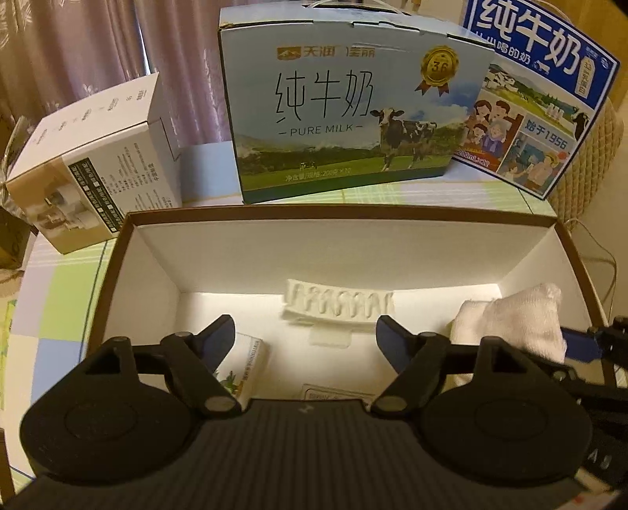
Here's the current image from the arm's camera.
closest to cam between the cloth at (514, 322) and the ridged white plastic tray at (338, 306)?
The cloth is closest.
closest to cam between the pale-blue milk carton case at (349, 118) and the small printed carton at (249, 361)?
The small printed carton is closest.
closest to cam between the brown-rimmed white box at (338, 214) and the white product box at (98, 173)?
The brown-rimmed white box is closest.
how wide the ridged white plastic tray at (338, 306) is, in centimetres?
Roughly 2.9cm.
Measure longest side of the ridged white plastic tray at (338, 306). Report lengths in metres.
0.085m.
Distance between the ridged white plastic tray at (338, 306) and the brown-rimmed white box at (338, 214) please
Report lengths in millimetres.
The distance is about 75mm.
